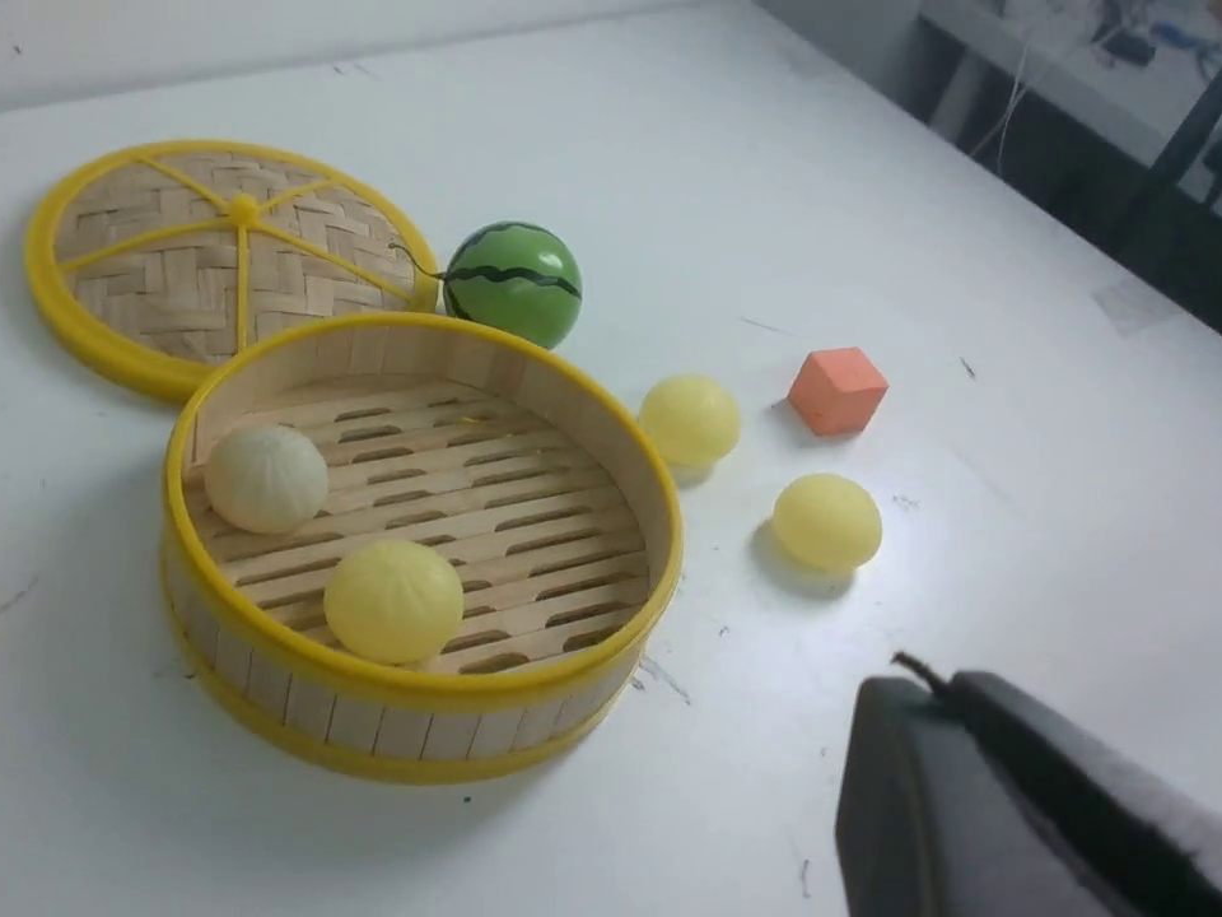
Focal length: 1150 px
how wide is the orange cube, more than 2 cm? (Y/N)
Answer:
Y
